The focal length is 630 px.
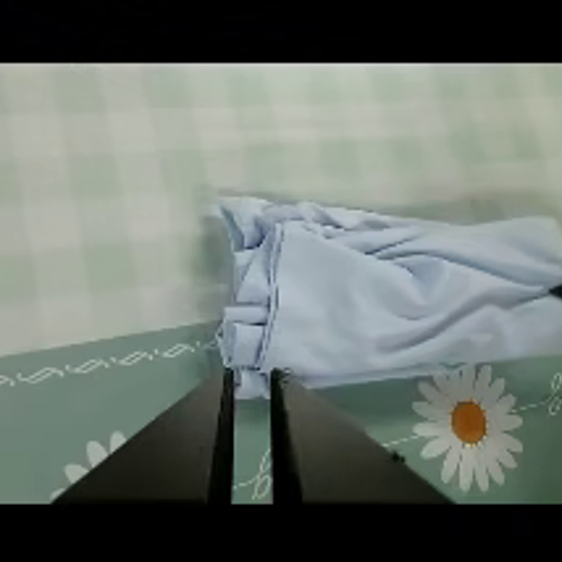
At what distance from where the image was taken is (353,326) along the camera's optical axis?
1.681 feet

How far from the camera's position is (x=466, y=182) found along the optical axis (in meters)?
0.661

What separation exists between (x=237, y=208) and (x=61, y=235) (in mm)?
147

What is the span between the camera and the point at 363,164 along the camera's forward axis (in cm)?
62.0

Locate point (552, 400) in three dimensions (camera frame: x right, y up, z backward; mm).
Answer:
(268, -118, -628)

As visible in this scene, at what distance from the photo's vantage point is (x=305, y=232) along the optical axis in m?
0.512

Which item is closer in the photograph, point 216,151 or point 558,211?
point 216,151

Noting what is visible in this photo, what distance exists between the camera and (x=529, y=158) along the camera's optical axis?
0.705 metres

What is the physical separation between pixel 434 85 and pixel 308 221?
25.5 centimetres

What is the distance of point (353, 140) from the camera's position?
623 mm

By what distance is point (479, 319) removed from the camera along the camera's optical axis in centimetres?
54.3

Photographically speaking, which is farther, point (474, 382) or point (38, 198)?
point (474, 382)

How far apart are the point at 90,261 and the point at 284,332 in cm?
16.4

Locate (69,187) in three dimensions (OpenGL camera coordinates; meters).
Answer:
(-0.171, 0.075, -0.505)

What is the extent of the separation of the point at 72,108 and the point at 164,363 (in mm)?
227

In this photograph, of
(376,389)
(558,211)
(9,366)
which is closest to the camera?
(9,366)

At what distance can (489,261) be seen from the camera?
21.71 inches

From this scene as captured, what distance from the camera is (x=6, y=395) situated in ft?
1.466

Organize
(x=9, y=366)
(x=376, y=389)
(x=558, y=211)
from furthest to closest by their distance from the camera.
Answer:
(x=558, y=211)
(x=376, y=389)
(x=9, y=366)

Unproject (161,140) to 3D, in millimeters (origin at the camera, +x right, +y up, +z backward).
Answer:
(-104, 122, -547)

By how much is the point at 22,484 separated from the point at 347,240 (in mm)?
314

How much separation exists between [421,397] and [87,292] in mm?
306

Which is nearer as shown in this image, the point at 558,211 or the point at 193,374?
the point at 193,374
